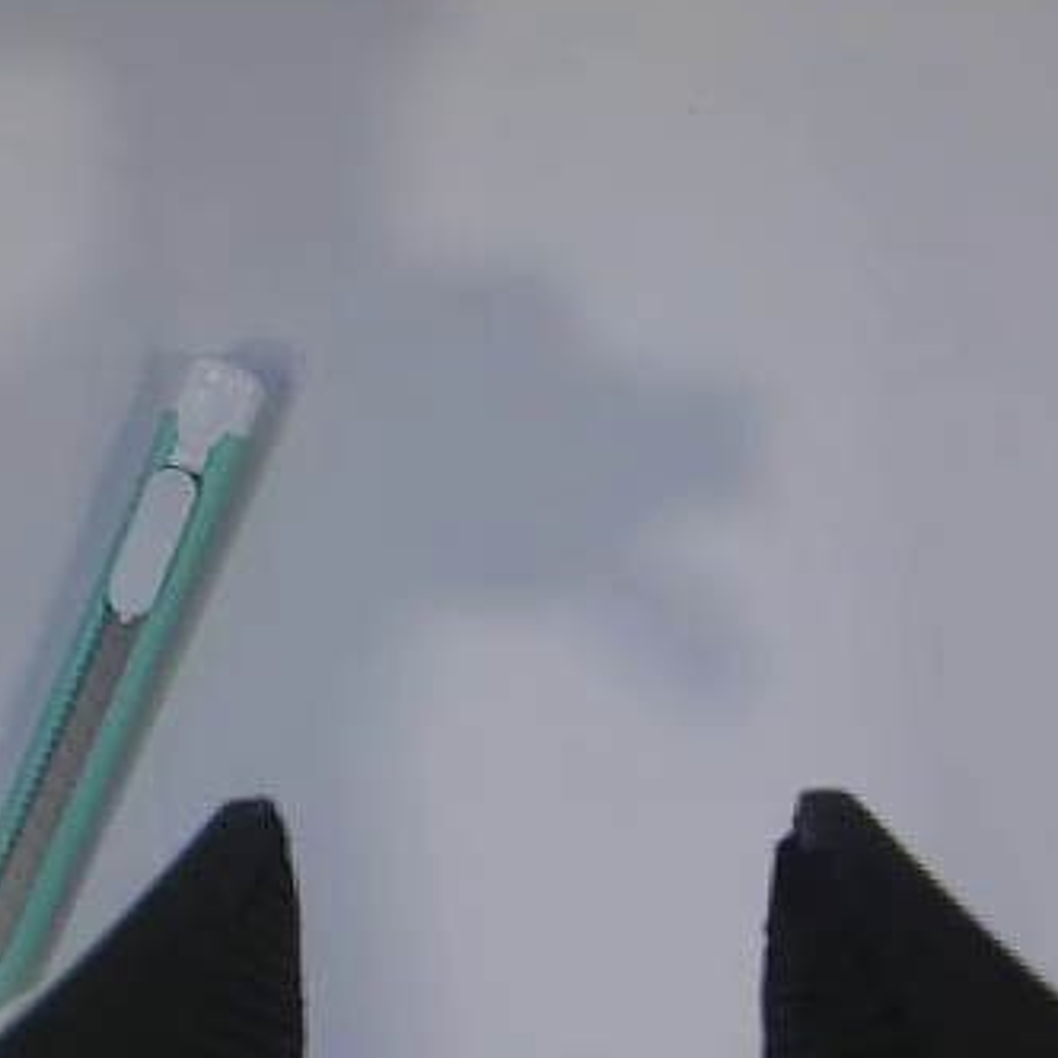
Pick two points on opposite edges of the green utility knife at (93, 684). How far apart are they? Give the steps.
True size ≈ 1.7 cm
Edge pixels: (61, 671), (146, 707)
Size in pixels = √((146 - 61)² + (707 - 671)²) = 92 px
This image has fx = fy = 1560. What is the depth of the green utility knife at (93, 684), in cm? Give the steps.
Depth = focal length × true size / size in pixels = 1560 × 1.7 / 92 = 28.8 cm
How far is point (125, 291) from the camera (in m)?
0.306
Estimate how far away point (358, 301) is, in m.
0.306
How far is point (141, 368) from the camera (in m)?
0.305
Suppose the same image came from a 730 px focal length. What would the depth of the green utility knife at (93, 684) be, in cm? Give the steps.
Depth = focal length × true size / size in pixels = 730 × 1.7 / 92 = 13.5 cm
